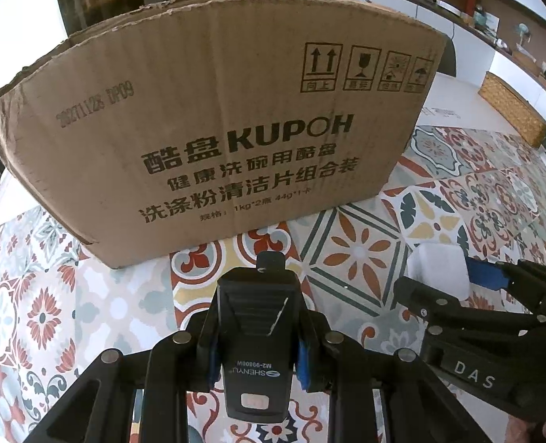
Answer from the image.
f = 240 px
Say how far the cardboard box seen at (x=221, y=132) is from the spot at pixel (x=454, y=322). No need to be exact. I get 14 cm.
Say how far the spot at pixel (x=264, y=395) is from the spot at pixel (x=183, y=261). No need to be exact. I get 11 cm.
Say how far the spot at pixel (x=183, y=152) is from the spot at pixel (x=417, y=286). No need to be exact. I get 14 cm.
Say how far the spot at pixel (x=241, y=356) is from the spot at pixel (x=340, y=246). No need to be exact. I get 12 cm.
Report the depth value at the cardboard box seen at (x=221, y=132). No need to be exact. About 10 cm.
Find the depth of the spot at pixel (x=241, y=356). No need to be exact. It's about 8 cm away.
